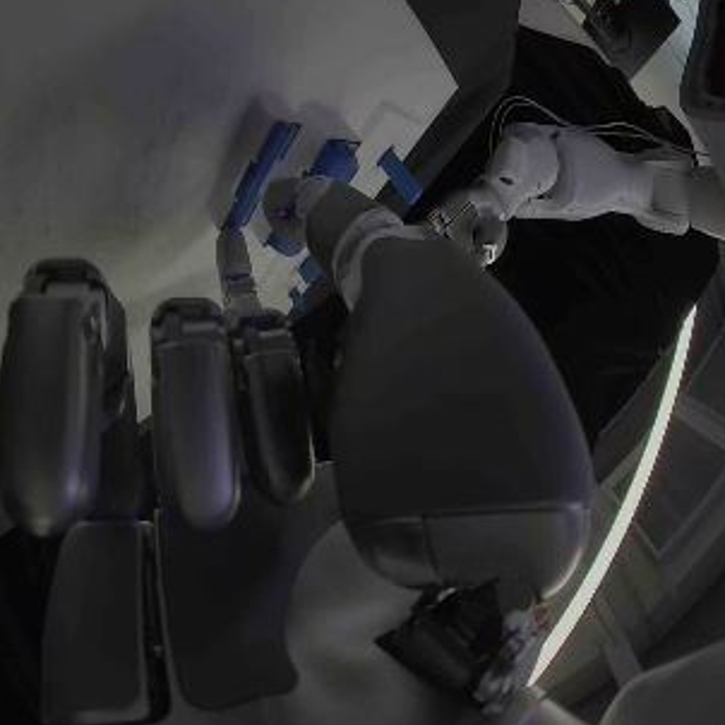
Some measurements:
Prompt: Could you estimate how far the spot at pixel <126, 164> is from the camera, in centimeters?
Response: 7.7 cm

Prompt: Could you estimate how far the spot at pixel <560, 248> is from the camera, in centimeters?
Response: 102.7 cm

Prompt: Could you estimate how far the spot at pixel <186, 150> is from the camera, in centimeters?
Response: 9.4 cm

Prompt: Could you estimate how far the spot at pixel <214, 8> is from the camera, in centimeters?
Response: 6.0 cm

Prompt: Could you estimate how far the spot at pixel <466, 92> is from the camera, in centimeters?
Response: 33.8 cm

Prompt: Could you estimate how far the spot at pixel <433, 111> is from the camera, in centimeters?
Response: 28.7 cm

